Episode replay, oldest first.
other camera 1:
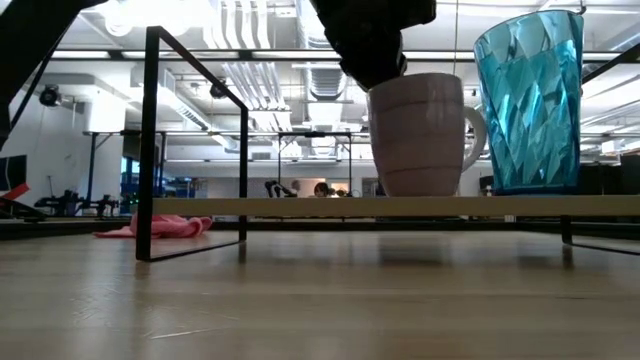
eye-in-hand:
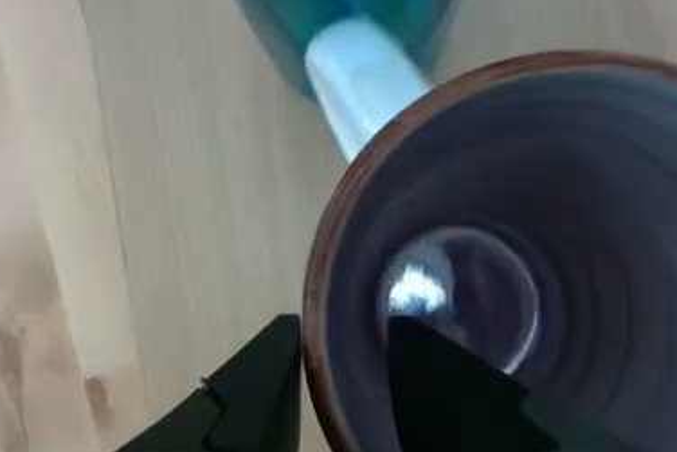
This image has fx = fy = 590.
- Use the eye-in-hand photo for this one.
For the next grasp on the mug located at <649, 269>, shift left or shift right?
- Right
